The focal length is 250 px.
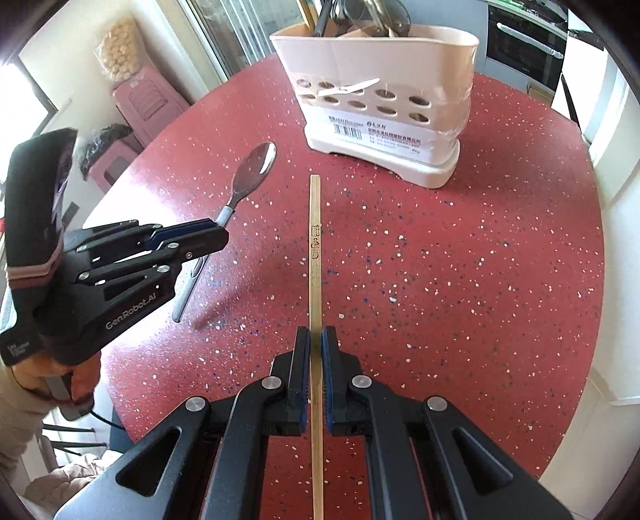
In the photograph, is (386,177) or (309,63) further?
(386,177)

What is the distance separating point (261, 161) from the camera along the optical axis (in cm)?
15.1

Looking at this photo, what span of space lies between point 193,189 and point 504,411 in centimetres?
37.7

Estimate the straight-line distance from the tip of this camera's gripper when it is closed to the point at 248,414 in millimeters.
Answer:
72

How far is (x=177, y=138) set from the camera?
0.36 meters

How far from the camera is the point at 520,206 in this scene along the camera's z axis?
0.16m

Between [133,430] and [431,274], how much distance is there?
1.033 ft

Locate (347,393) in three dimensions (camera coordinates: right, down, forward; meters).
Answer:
(0.011, 0.039, 0.074)

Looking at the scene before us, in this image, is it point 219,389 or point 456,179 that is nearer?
point 219,389

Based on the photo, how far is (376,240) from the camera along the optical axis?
184 mm

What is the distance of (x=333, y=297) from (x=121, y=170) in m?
1.67

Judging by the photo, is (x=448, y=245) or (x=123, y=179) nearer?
(x=448, y=245)

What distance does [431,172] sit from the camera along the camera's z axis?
17.4 centimetres

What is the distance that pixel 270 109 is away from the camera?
306mm

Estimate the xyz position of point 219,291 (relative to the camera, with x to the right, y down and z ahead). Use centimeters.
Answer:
(-8.0, 1.6, 19.9)

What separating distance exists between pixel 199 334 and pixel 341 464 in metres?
0.15

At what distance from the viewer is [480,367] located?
0.13 meters

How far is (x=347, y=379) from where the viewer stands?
0.08 meters

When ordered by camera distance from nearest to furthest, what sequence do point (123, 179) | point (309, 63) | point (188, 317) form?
point (309, 63), point (188, 317), point (123, 179)

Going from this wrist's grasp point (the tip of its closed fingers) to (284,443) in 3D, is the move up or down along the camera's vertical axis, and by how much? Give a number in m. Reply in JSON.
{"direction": "down", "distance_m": 0.081}

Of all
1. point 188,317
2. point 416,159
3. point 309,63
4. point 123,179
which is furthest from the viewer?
point 123,179

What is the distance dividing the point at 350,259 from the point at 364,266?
0.01 m

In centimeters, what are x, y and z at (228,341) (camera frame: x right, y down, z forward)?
(-6.7, 5.3, 18.0)

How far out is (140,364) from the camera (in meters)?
0.19

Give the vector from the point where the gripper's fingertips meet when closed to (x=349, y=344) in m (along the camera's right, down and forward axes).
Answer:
(0.022, 0.011, 0.030)

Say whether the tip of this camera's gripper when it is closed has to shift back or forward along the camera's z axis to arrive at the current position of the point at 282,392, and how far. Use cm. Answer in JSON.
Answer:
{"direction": "back", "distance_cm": 5.6}

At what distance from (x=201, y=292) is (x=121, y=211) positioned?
0.28 meters
